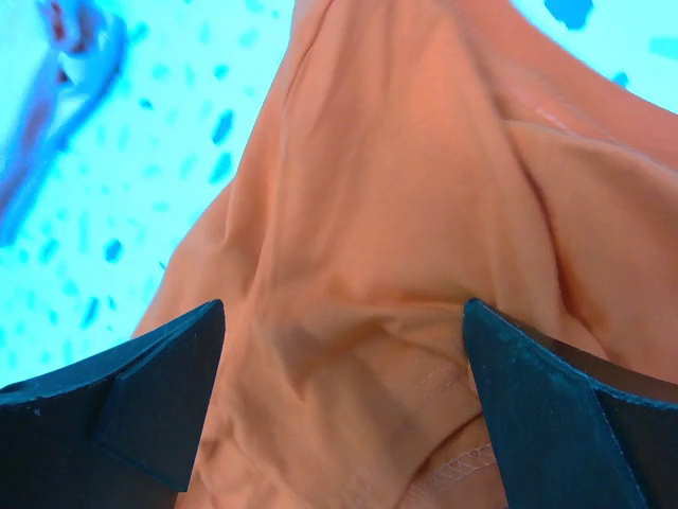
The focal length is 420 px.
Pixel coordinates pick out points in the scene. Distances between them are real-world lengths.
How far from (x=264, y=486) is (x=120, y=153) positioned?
0.221 m

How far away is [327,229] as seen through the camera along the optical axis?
0.166 meters

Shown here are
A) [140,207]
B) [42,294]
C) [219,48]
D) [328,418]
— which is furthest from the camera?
[42,294]

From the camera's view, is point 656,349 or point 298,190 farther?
point 298,190

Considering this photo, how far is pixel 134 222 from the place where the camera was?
25.6 cm

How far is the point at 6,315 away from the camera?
1.060ft

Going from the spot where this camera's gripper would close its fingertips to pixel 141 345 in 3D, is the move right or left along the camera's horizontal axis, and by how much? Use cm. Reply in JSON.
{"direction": "left", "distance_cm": 4.8}

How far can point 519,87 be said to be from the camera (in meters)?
0.141

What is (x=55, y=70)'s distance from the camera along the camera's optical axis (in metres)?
0.269

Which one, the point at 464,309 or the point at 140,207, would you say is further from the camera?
the point at 140,207

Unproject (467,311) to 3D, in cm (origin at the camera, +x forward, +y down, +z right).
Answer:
(14.3, 1.7, 4.1)

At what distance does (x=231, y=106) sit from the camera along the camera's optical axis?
223mm

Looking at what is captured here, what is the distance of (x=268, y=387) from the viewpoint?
170 mm

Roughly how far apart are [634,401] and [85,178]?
1.076ft

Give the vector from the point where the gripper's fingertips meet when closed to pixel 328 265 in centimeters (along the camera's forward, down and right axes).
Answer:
(1.5, -1.6, -0.6)

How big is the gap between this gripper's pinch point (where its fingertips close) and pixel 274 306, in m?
0.033

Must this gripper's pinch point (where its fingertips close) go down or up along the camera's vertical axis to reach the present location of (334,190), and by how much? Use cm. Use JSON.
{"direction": "up", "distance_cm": 4.6}

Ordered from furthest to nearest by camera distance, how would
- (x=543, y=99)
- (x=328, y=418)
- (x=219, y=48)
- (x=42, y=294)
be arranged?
(x=42, y=294) → (x=219, y=48) → (x=328, y=418) → (x=543, y=99)

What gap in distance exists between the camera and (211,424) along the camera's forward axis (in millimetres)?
188

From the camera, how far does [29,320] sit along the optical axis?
30.6 cm

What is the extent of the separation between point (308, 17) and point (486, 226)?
0.120 meters

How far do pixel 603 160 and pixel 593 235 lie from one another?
0.073 ft

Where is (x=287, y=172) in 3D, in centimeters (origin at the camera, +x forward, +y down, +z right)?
(17.0, -3.6, -2.4)

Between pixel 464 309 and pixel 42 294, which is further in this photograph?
pixel 42 294

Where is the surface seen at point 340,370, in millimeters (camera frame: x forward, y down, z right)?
(158, 41, -3)

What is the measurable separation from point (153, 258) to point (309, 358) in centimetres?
13.5
